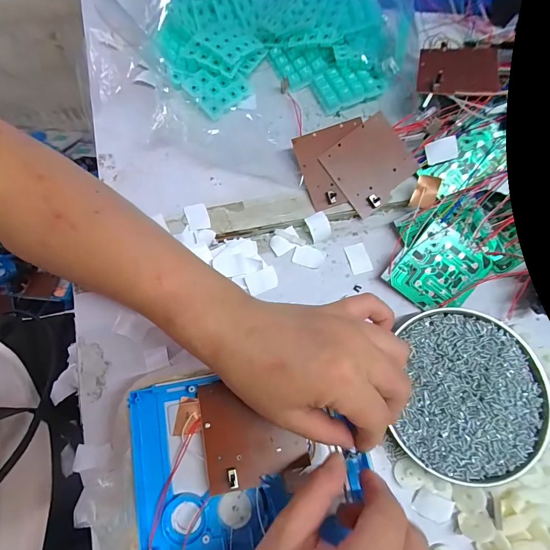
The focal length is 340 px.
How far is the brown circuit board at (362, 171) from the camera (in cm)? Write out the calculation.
Endpoints: (338, 189), (401, 140)
Actual size: about 7.7 cm
Size in the image = sqrt((401 - 338)^2 + (189 - 140)^2) = 80 px
Distance = focal length * actual size / size in the image = 340 * 7.7 / 80 = 32.7 cm
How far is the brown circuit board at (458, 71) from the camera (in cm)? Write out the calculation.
Endpoints: (417, 71), (498, 71)
Actual size: about 7.8 cm
Size in the image = 498 - 417 = 81 px
Distance = focal length * actual size / size in the image = 340 * 7.8 / 81 = 32.7 cm
